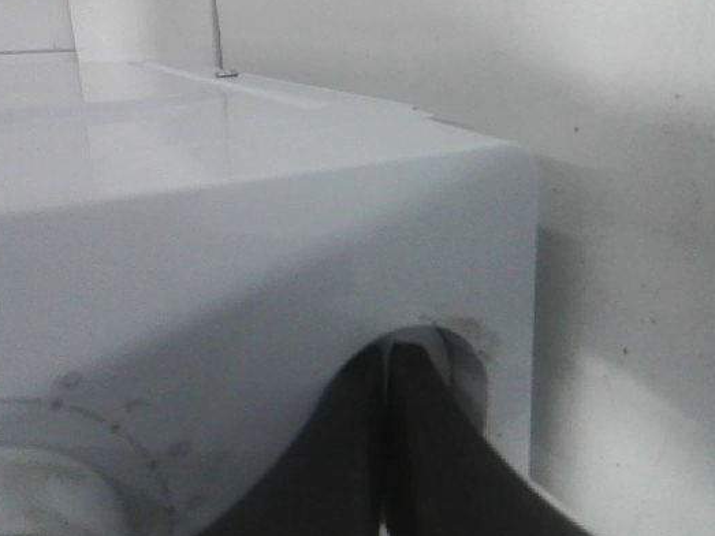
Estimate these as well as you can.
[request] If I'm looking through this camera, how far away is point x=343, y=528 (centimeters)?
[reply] The camera is 6.9 cm from point x=343, y=528.
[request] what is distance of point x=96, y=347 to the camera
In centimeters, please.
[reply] That's 8.9 cm.
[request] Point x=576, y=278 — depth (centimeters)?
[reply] 13.4 cm.
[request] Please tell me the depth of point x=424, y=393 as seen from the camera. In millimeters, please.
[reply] It's roughly 100 mm from the lens.
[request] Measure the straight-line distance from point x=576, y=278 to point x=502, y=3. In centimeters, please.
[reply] That's roughly 5.8 cm.
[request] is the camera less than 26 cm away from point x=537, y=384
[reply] Yes.
